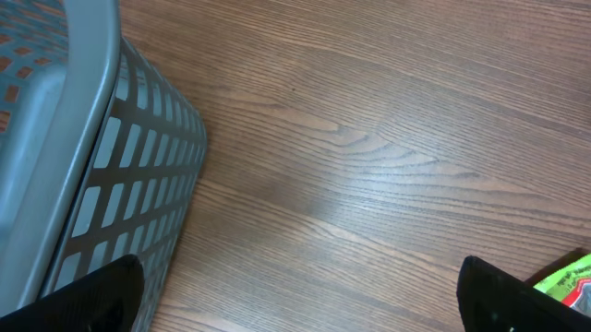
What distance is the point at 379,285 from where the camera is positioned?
14.89 inches

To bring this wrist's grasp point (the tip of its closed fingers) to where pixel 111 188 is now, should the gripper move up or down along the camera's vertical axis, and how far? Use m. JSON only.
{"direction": "up", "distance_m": 0.021}

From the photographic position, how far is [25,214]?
0.432 ft

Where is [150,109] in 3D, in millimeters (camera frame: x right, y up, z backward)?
(-95, 37, -193)

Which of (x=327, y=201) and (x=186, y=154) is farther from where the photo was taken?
(x=327, y=201)

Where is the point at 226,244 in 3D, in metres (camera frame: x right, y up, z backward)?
(-0.091, -0.100, -0.387)

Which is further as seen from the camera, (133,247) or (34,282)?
(133,247)

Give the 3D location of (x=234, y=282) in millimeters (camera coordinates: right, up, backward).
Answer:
(-82, -149, -386)

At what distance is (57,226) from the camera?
0.432ft

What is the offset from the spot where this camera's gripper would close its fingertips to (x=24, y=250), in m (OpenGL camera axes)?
(-0.118, -0.003, -0.035)

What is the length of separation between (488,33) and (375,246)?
0.31 m

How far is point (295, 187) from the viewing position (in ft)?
1.26

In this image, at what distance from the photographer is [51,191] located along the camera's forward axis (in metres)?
0.13

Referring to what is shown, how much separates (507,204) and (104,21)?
17.34 inches

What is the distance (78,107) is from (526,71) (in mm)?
470

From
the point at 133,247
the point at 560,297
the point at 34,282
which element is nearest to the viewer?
the point at 34,282

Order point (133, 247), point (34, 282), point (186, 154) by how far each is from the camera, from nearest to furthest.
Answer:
1. point (34, 282)
2. point (133, 247)
3. point (186, 154)

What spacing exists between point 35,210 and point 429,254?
38.6 centimetres

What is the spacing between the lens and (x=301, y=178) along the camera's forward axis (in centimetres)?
38.5

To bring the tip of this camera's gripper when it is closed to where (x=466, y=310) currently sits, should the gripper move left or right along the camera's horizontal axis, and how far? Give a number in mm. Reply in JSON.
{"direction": "right", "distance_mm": 50}

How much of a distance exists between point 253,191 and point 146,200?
0.558 ft

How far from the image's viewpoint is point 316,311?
14.98 inches

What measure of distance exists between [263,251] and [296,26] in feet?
0.97

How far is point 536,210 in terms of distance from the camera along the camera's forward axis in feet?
1.22

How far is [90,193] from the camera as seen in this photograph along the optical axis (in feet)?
0.51

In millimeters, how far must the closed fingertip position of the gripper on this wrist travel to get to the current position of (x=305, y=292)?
313
